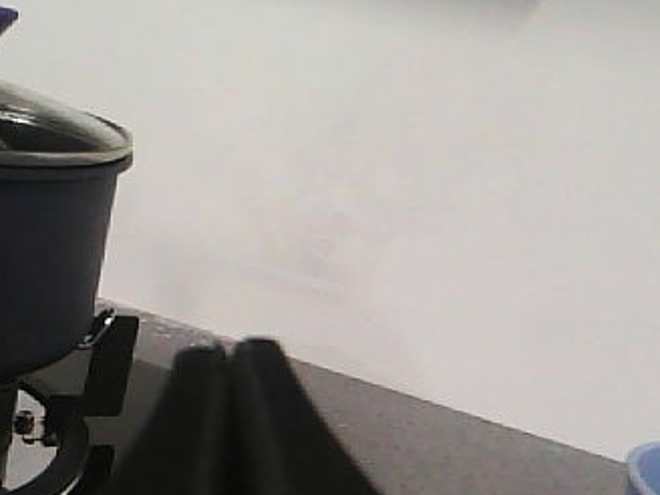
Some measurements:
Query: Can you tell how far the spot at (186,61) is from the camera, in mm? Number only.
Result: 619
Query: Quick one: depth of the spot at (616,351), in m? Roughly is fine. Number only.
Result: 0.59
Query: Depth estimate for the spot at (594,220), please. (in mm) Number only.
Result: 579
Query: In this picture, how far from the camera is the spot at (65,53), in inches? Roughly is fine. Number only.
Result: 25
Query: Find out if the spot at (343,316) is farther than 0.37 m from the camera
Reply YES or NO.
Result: YES
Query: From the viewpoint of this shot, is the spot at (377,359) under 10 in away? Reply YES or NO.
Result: NO
